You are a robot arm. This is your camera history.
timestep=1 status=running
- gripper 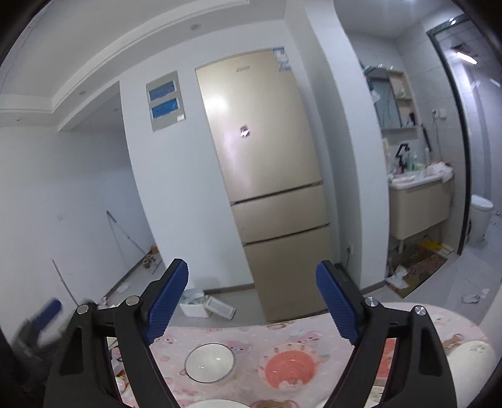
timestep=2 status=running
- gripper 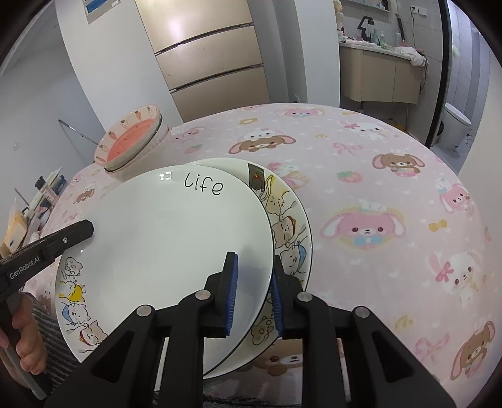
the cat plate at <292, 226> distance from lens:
13.8 centimetres.
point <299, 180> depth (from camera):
21.4 centimetres.
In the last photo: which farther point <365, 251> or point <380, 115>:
Point <380, 115>.
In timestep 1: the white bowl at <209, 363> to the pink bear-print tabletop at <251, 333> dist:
14.8 centimetres.
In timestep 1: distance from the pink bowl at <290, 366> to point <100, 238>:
294.3 centimetres.
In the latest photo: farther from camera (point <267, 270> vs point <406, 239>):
Point <406, 239>.
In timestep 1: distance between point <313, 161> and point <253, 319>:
123.9 centimetres.
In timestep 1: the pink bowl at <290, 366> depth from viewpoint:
28.0 centimetres.
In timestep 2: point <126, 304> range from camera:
13.5 centimetres.
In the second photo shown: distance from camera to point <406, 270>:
12.2 centimetres.
